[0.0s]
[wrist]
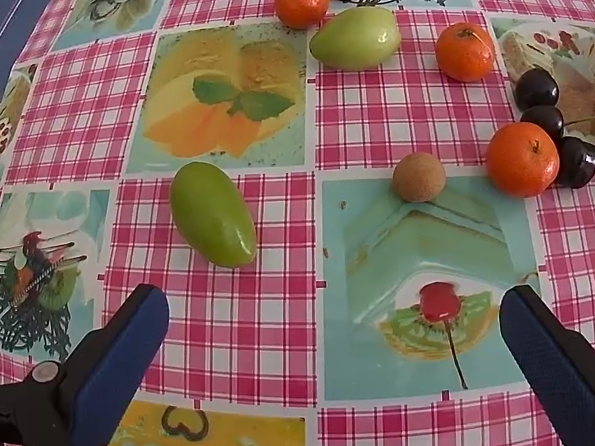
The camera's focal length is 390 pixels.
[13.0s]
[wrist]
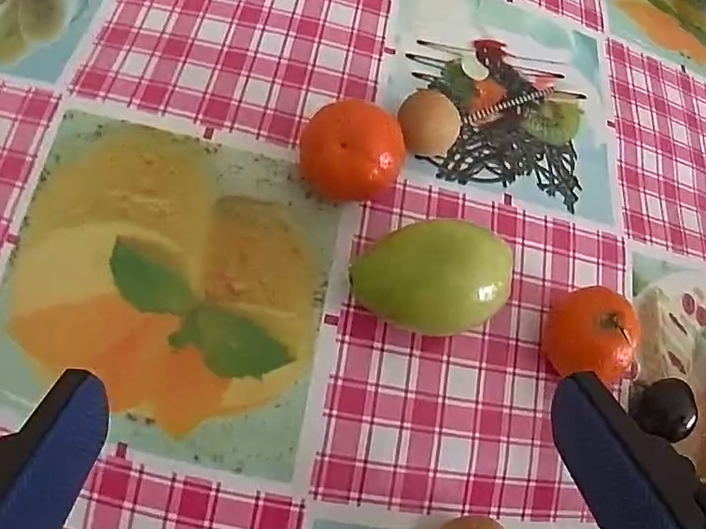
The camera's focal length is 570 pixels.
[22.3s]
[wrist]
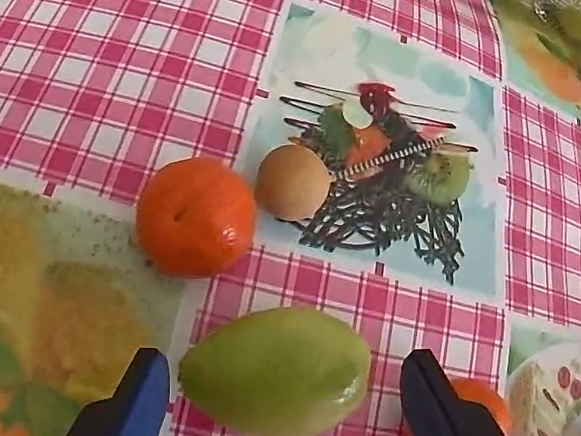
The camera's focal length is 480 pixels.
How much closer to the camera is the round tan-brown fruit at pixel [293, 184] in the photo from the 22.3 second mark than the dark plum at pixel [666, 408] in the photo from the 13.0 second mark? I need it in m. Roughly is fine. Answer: 0.03 metres
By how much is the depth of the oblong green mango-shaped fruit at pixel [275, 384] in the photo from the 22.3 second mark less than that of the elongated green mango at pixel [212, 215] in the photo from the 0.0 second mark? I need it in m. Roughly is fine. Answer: 0.05 metres
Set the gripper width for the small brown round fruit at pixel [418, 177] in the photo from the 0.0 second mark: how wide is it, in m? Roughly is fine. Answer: About 0.03 metres
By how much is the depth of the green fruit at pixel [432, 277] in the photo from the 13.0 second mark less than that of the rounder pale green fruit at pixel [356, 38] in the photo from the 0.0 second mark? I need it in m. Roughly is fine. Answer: 0.04 metres
